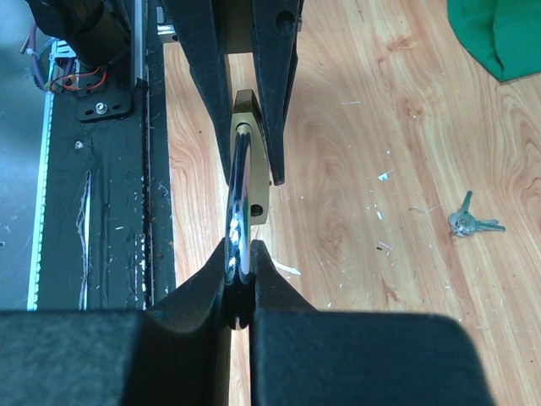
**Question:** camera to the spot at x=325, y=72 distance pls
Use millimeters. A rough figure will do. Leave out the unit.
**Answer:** 422

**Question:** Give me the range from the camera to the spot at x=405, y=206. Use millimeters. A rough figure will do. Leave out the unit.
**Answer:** 363

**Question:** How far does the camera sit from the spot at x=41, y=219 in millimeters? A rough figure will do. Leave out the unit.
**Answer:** 397

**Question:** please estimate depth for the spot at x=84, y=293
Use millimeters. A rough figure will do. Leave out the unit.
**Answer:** 366

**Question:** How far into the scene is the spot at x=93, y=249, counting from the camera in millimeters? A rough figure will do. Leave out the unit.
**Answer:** 381

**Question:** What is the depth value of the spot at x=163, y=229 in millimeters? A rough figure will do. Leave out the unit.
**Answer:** 386

